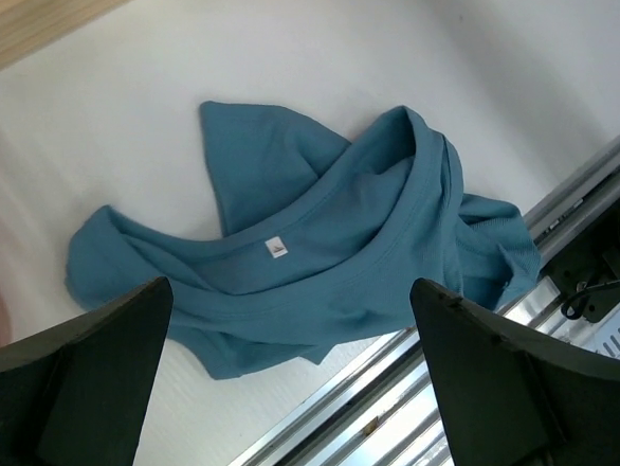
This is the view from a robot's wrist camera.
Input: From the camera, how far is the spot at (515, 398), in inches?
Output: About 3.3 in
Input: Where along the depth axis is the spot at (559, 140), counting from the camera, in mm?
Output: About 408 mm
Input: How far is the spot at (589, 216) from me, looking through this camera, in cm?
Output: About 40.0 cm
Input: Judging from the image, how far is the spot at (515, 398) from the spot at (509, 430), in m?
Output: About 0.008 m
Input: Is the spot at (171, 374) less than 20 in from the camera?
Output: Yep
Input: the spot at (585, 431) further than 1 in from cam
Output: Yep
